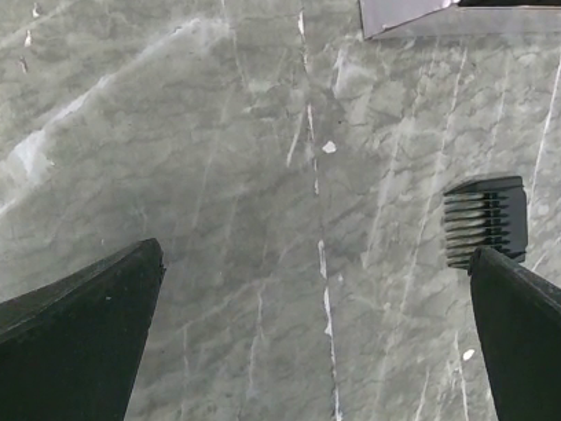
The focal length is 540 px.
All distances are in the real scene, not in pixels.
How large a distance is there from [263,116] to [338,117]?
0.038 metres

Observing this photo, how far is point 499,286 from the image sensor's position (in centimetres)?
12.0

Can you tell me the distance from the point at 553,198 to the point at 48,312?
0.980 feet

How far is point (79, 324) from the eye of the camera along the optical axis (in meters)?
0.108

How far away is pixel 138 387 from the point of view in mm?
218

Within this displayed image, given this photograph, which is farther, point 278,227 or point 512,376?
point 278,227

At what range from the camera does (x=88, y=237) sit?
20.7 centimetres

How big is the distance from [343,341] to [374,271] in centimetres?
3.7

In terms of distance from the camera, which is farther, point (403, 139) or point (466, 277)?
point (466, 277)

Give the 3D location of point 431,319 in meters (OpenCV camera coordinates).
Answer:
(0.079, 0.057, 0.278)

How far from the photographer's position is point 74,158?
0.668ft

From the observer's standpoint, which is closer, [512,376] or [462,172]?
[512,376]

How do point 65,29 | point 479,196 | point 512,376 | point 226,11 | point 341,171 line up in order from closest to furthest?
point 512,376 < point 65,29 < point 226,11 < point 341,171 < point 479,196

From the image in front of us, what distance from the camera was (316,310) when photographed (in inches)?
9.82

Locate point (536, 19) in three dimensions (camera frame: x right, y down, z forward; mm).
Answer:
(126, -93, 249)

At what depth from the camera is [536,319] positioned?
3.82 inches

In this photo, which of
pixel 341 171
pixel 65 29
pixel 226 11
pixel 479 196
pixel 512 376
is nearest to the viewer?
pixel 512 376

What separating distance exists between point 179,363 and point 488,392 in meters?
0.181

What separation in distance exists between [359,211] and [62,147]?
13.0 cm

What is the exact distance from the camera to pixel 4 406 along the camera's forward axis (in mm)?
86

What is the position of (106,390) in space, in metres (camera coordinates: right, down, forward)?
(-0.037, 0.039, 0.121)

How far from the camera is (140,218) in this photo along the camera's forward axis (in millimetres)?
215

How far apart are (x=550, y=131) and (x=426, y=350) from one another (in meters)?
0.151
